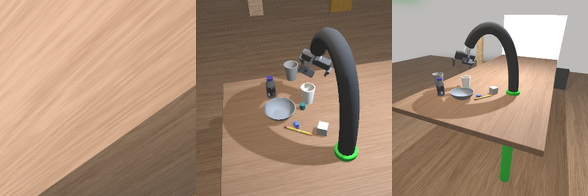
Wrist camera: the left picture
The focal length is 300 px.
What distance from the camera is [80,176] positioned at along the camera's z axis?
2220 mm

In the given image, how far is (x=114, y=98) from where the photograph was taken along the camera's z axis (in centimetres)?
29.9

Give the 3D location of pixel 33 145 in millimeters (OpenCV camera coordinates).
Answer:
(-68, 51, 333)

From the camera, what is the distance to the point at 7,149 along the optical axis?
13.00 inches

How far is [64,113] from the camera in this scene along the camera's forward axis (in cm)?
30.1

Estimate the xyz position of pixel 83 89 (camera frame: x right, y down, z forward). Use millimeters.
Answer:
(-12, -7, 281)

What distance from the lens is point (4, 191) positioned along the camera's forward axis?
400 mm

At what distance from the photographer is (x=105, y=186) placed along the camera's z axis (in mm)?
2440

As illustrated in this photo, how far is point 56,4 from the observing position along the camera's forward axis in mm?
211

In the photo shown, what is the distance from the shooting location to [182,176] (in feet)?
8.585

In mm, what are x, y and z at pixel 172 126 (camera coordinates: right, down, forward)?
(493, 189, 1938)

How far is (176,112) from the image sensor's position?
1.820 metres
